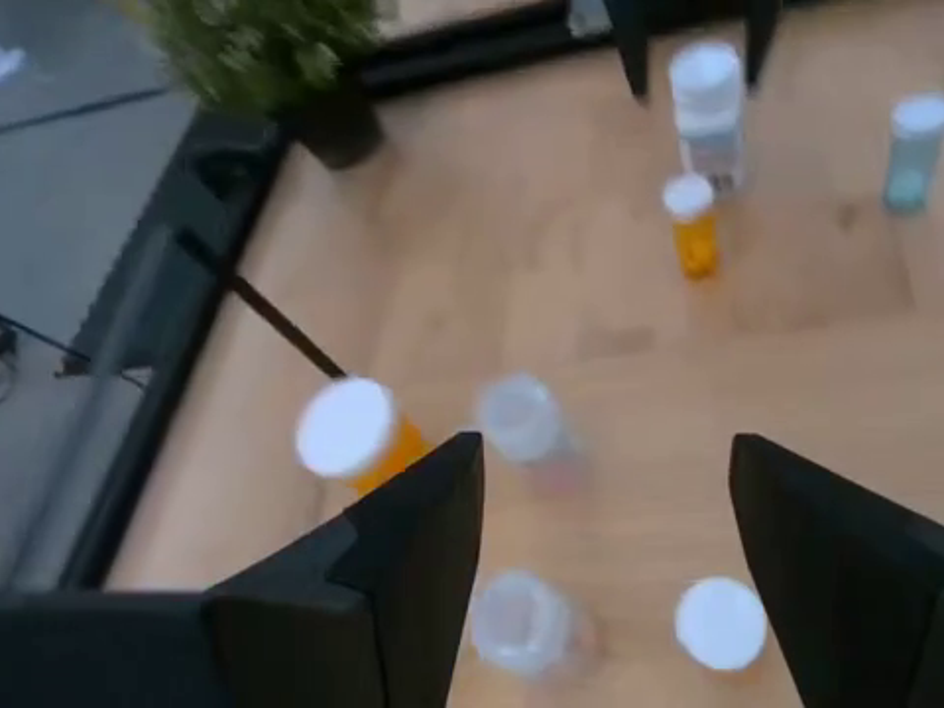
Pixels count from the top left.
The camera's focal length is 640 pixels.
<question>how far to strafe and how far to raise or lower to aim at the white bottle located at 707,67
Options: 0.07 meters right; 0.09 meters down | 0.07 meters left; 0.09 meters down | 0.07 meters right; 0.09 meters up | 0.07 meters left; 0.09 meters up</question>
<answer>0.07 meters right; 0.09 meters up</answer>
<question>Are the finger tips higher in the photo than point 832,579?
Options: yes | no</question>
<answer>yes</answer>
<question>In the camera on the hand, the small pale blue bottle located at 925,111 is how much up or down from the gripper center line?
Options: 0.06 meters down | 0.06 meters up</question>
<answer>0.06 meters up</answer>
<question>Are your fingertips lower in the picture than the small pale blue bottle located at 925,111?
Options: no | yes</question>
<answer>yes</answer>
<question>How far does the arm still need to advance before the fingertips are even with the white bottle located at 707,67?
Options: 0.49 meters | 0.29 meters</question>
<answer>0.29 meters</answer>
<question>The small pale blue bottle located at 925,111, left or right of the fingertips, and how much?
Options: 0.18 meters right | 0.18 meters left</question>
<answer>0.18 meters right</answer>
